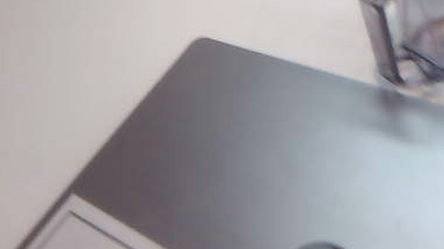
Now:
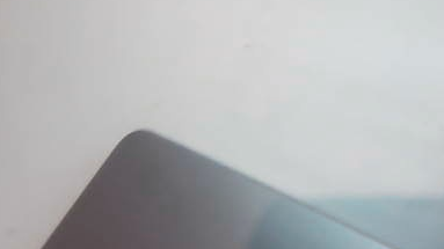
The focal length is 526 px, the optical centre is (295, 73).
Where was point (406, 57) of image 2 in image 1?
[351, 5]
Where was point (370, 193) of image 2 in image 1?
[326, 69]
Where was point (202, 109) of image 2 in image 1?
[230, 37]
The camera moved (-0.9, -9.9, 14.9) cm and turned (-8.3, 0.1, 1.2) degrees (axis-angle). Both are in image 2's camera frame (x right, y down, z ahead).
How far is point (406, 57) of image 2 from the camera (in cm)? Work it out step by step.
In image 1: (351, 5)
Lens distortion: small
Corrected for the turn = (351, 5) rotated by (8.3, -0.1, -1.2) degrees = (349, -76)
Shift in y = -76 - 57 = -133 px
Pixels from centre = -76 - 73 = -149 px
Depth = (focal length * move down - pixels from centre * move ahead) / shift = (526 * (-9.9) - (-149) * 14.9) / (-133) = (-5207.4 - (-2220.1)) / (-133) = -2987.3 / (-133) = 22.5 cm
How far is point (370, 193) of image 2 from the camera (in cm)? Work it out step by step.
In image 1: (326, 69)
Lens distortion: small
Corrected for the turn = (326, 69) rotated by (8.3, -0.1, -1.2) degrees = (325, -8)
Shift in y = -8 - 193 = -201 px
Pixels from centre = -8 - 73 = -81 px
Depth = (focal length * move down - pixels from centre * move ahead) / shift = (526 * (-9.9) - (-81) * 14.9) / (-201) = (-5207.4 - (-1206.9)) / (-201) = -4000.5 / (-201) = 19.9 cm
